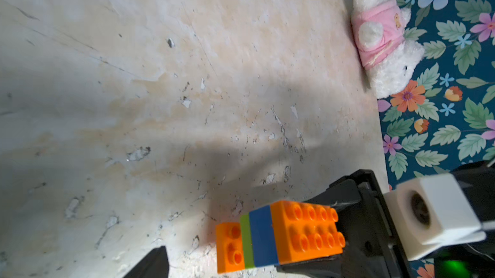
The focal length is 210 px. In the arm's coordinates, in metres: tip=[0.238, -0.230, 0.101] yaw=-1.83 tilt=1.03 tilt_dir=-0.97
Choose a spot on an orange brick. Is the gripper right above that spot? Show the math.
Orange brick: at (307, 237)
Where the gripper would land: (166, 233)
Offset right in the picture ≈ 0.048 m
Offset up in the picture ≈ 0.001 m
Picture right, in the arm's axes = (cos(yaw), sin(yaw)) = (cos(-1.83), sin(-1.83)) = (-0.256, -0.967)
Picture up, in the arm's axes = (-sin(yaw), cos(yaw)) = (0.967, -0.256)
Move = offset right × picture right + offset up × picture up = 0.048 × (-0.256, -0.967) + 0.001 × (0.967, -0.256) = (-0.011, -0.047) m
Goal = tip + move = (0.238, -0.230) + (-0.011, -0.047) = (0.227, -0.277) m
Distance to move = √((-0.011)² + (-0.047)²) = 0.048 m
Lined up (within 0.02 m)? 0.048 ≥ 0.02, so no
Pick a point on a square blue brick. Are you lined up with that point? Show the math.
Square blue brick: at (260, 220)
Where the gripper would land: (166, 233)
Offset right in the picture ≈ 0.031 m
Offset up in the picture ≈ 0.011 m
Picture right, in the arm's axes = (cos(yaw), sin(yaw)) = (cos(-1.83), sin(-1.83)) = (-0.256, -0.967)
Picture up, in the arm's axes = (-sin(yaw), cos(yaw)) = (0.967, -0.256)
Move = offset right × picture right + offset up × picture up = 0.031 × (-0.256, -0.967) + 0.011 × (0.967, -0.256) = (0.003, -0.033) m
Goal = tip + move = (0.238, -0.230) + (0.003, -0.033) = (0.241, -0.263) m
Distance to move = √(0.003² + (-0.033)²) = 0.033 m
Lined up (within 0.02 m)? 0.033 ≥ 0.02, so no
